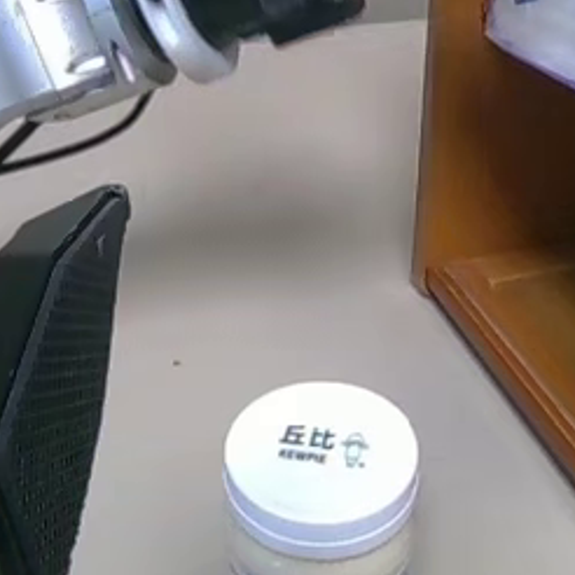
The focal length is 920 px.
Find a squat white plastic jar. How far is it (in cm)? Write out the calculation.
Location: (321, 454)
Opposite edges: (227, 503), (414, 503)
Size in the image = 414 - 227 = 187 px
Real size ≈ 4.8 cm
Depth = focal length × real size / size in the image = 920 × 4.8 / 187 = 23.6 cm
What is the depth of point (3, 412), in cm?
7.1
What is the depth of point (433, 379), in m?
0.40
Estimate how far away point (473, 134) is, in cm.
40.2
